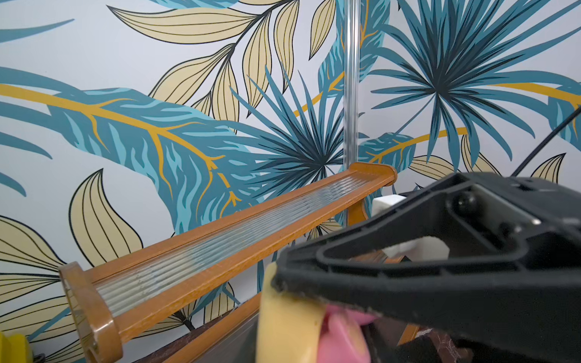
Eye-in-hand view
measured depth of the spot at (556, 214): 0.072 meters
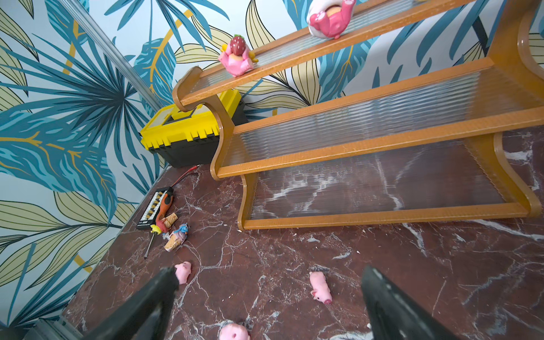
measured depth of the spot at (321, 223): 0.383 meters
